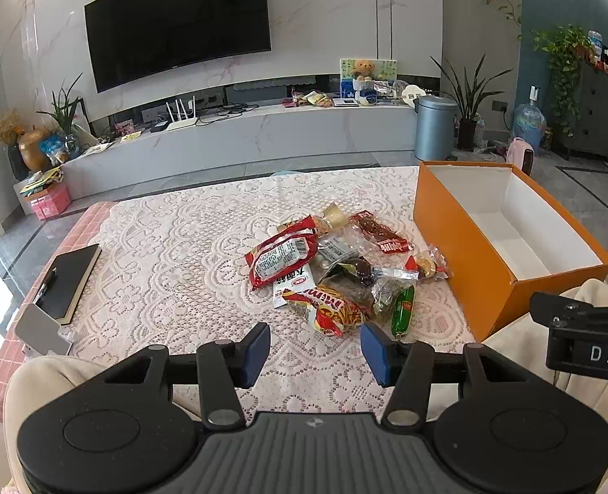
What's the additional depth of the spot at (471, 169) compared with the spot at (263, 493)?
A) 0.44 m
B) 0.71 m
A
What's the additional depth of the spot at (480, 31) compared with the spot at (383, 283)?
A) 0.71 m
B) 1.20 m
B
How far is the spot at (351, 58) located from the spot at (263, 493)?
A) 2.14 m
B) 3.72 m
A
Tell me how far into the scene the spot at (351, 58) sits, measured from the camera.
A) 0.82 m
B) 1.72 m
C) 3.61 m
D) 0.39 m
B
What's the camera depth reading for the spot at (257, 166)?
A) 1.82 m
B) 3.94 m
A
